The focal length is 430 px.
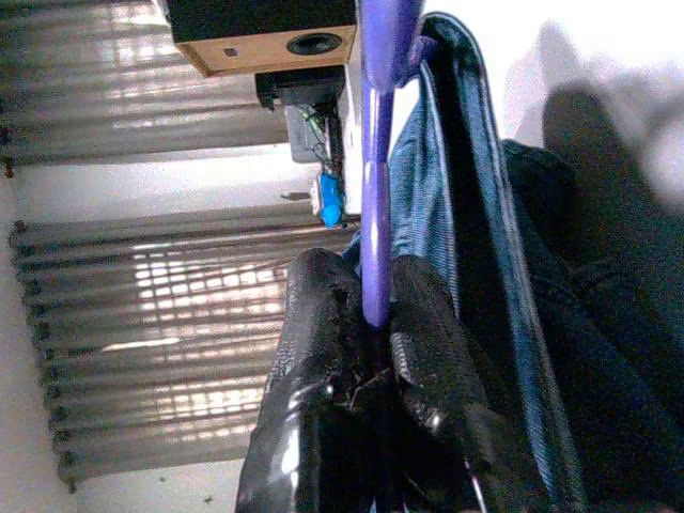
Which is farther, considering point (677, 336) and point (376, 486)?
point (677, 336)

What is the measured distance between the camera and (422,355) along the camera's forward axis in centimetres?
6.3

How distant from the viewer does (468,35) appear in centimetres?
13.1

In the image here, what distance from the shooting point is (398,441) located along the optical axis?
6.2 cm

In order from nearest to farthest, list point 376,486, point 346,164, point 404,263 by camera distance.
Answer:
1. point 376,486
2. point 404,263
3. point 346,164

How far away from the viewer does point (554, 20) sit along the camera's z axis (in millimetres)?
190

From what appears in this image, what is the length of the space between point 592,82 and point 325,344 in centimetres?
16.6

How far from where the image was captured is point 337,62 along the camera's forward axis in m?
0.84

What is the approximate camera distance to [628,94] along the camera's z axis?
0.15 m

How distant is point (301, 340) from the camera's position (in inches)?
2.51

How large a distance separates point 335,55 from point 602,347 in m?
0.78

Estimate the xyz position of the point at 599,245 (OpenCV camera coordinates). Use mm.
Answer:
(104, -2, 173)

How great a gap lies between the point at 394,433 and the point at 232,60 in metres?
0.89

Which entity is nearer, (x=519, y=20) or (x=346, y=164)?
(x=519, y=20)

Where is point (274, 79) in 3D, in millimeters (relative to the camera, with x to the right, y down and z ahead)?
(-144, -366, 921)

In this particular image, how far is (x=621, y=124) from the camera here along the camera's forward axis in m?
0.15

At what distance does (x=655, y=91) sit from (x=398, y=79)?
0.390ft

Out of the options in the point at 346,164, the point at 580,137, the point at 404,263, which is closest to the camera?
the point at 404,263

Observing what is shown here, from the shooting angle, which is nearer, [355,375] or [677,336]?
[355,375]

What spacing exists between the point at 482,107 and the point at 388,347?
93 millimetres

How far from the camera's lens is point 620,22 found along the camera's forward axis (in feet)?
0.49

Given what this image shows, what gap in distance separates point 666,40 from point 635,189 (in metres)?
0.05

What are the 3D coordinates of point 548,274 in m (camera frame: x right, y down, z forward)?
(0.072, 0.008, 0.150)
